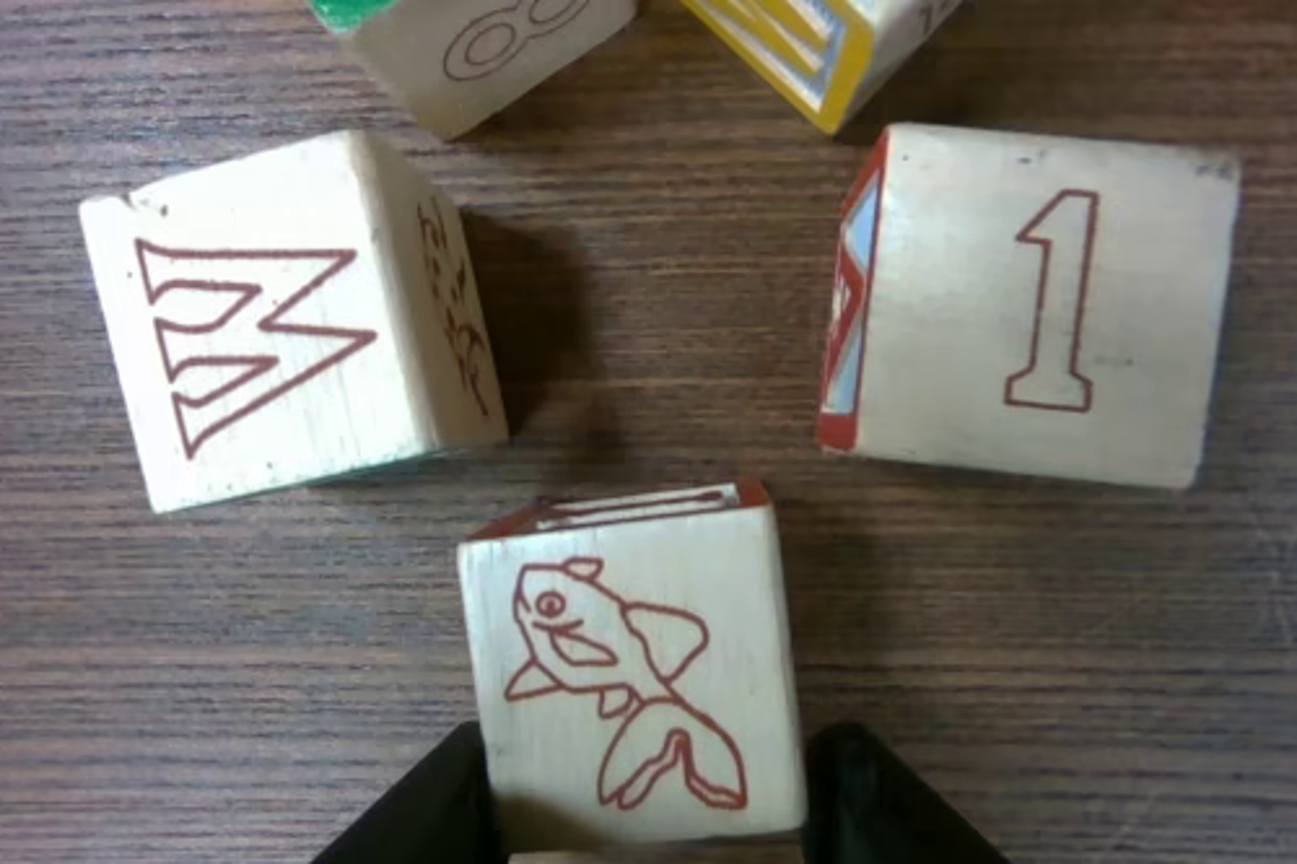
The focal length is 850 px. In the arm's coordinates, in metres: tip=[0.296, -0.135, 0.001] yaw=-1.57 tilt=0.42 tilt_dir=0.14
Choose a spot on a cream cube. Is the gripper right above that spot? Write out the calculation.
Cream cube: at (284, 260)
Spot straight below the gripper: (658, 767)
Error right in the picture: about -0.033 m
Error up in the picture: about 0.053 m
Picture right, in the arm's axes = (cos(yaw), sin(yaw)) = (cos(-1.57), sin(-1.57)) = (0.001, -1.000)
Picture up, in the arm's axes = (-sin(yaw), cos(yaw)) = (1.000, 0.001)
Move = error right * picture right + error up * picture up = -0.033 * (0.001, -1.000) + 0.053 * (1.000, 0.001) = (0.053, 0.033) m
Target = tip + move = (0.296, -0.135) + (0.053, 0.033) = (0.349, -0.102) m
Length of the move = sqrt(0.053^2 + 0.033^2) = 0.062 m
Lined up (within 0.02 m)? 0.062 >= 0.02, so no
